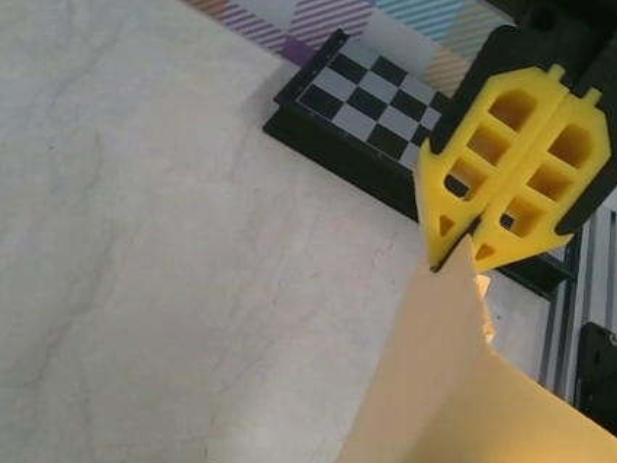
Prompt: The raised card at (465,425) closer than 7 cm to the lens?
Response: No

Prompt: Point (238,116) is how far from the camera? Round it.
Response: I'd estimate 61 cm.

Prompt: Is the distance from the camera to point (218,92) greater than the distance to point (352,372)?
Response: Yes

